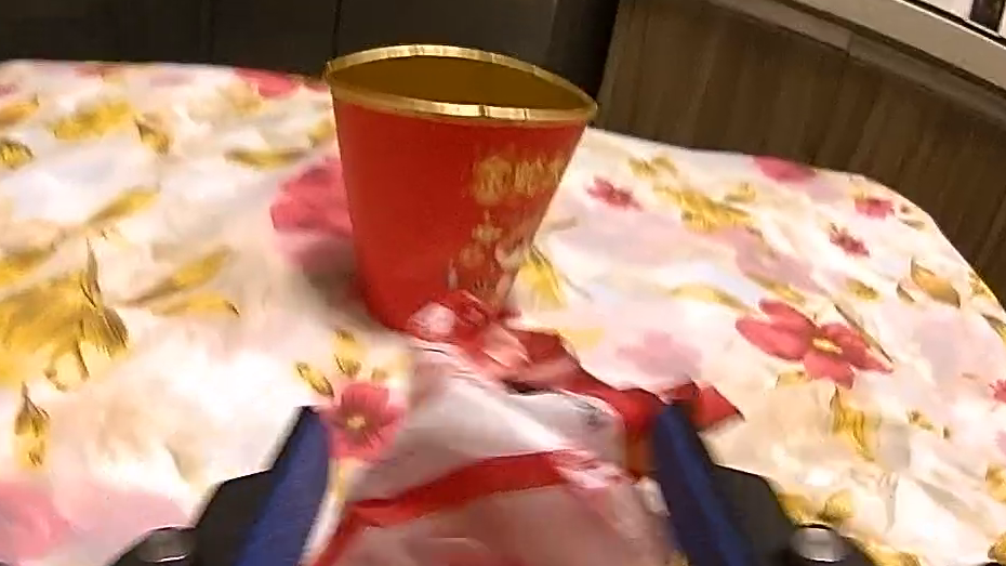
How far into the scene is the red paper cup at (458, 182), counting from the camera (centimetres)? Digits only.
18.8
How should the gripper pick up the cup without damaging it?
Grip it gently by its sides and keep it upright, since squeezing too hard could crush its thin wall.
What's the actual width across the red paper cup at (458, 182) (centimetres)? Digits only.
7.1
How far from the camera would you say the crumpled red-and-white wrapper at (501, 540) is (centimetres)? Digits only.
10.1
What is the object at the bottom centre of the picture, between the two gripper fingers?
It is a crumpled piece of red and white packaging that looks like a plastic wrapper.
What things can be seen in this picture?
There is a red cup with a gold rim, a crumpled red and white wrapper, a floral tablecloth and two blue and black gripper fingers.
